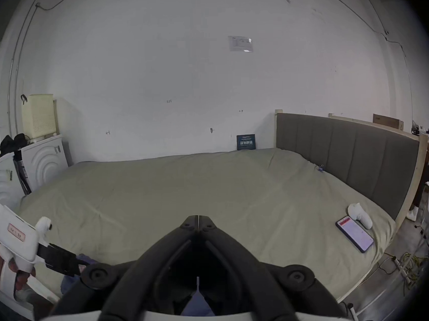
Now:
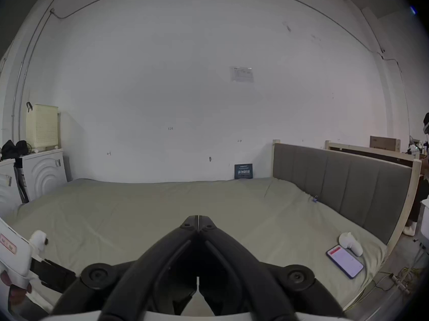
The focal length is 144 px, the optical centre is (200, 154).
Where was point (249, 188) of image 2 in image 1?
[252, 161]
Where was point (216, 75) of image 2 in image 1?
[213, 45]
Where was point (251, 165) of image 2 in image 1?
[253, 136]
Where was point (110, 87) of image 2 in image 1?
[104, 67]
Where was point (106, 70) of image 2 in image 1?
[98, 50]
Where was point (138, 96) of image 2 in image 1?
[134, 72]
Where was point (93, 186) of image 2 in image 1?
[94, 168]
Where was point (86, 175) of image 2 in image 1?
[87, 157]
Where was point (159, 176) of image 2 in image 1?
[160, 151]
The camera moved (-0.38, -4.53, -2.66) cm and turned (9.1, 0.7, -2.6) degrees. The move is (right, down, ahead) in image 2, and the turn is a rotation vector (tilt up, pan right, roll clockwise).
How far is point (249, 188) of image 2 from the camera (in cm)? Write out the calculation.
Same point in image 1: (252, 161)
Lens distortion: small
Without the rotation = (252, 161) rotated by (-9.1, -0.7, 2.6) degrees = (250, 187)
Shift in x = 250 - 249 = 1 px, too small to triangulate
Depth ≈ 96.3 cm
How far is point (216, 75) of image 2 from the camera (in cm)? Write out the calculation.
Same point in image 1: (213, 45)
Lens distortion: too large to triangulate
Depth ≈ 116.5 cm
